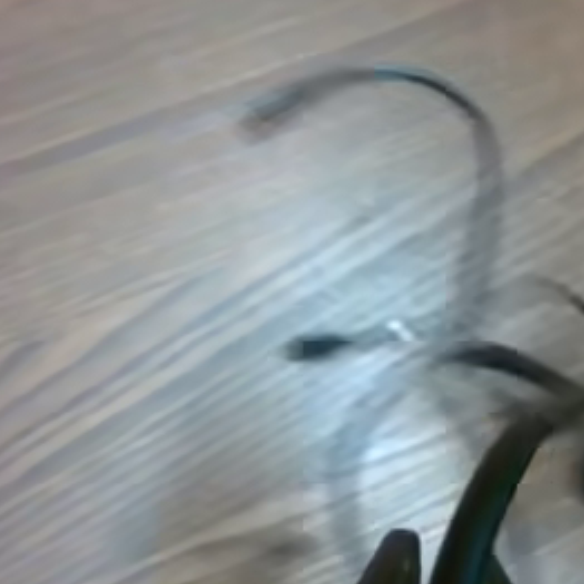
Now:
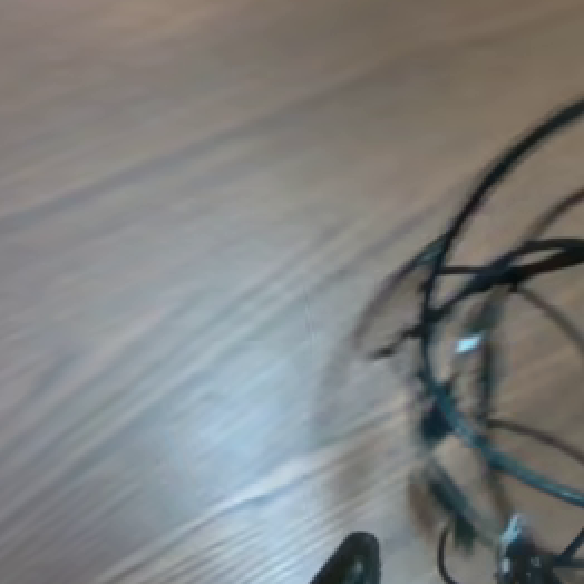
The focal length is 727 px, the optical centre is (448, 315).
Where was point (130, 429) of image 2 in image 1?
[94, 437]
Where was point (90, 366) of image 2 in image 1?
[56, 357]
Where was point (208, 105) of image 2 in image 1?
[234, 46]
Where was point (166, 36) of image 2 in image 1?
out of view
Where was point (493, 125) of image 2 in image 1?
out of view
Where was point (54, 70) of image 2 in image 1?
out of view
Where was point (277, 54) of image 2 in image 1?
out of view
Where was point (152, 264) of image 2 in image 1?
[144, 238]
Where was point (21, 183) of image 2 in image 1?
[2, 131]
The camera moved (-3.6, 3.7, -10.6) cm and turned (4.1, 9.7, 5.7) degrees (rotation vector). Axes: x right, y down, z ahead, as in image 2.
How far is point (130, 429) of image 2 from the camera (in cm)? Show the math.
Same point in image 1: (94, 437)
Lens distortion: small
Corrected for the turn = (94, 437) rotated by (-4.1, -9.7, -5.7) degrees = (-63, 553)
Disparity in x = -63 - 130 = -193 px
Pixels from centre = -63 - 448 = -511 px
Depth = (focal length × move right - pixels from centre × move ahead) / disparity = (727 × (-3.6) - (-511) × (-10.6)) / (-193) = (-2617.2 - 5416.6) / (-193) = -8033.8 / (-193) = 41.6 cm
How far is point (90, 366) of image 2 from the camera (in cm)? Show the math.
Same point in image 1: (56, 357)
Lens distortion: small
Corrected for the turn = (56, 357) rotated by (-4.1, -9.7, -5.7) degrees = (-115, 468)
Disparity in x = -115 - 90 = -205 px
Pixels from centre = -115 - 448 = -563 px
Depth = (focal length × move right - pixels from centre × move ahead) / disparity = (727 × (-3.6) - (-563) × (-10.6)) / (-205) = (-2617.2 - 5967.8) / (-205) = -8585 / (-205) = 41.9 cm
